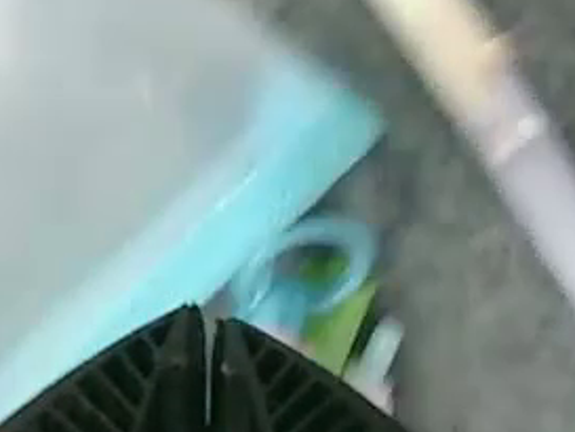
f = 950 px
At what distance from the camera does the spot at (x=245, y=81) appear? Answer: The estimated depth of the spot at (x=245, y=81) from the camera is 16 centimeters.
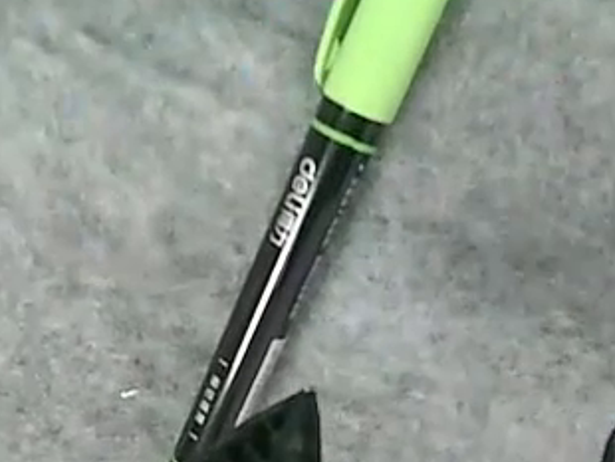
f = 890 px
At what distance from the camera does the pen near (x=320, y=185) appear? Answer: The estimated depth of the pen near (x=320, y=185) from the camera is 14 centimeters.
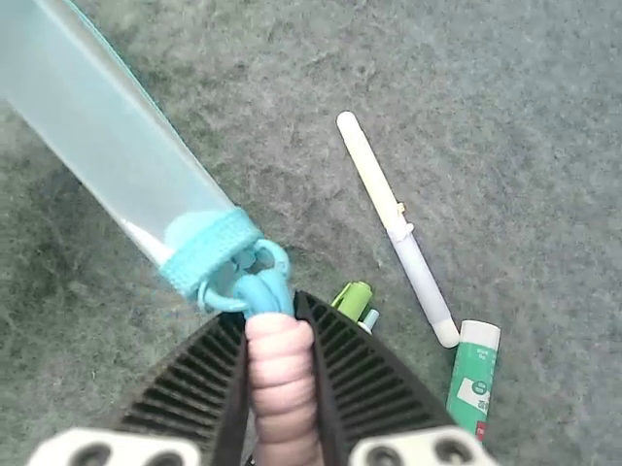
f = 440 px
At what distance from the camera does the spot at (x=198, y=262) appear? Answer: The estimated depth of the spot at (x=198, y=262) from the camera is 12 centimeters.
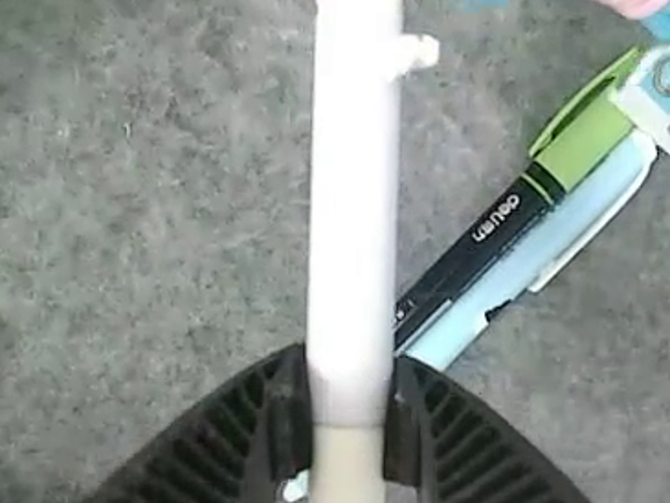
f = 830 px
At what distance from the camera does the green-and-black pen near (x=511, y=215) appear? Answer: The estimated depth of the green-and-black pen near (x=511, y=215) from the camera is 20 centimeters.
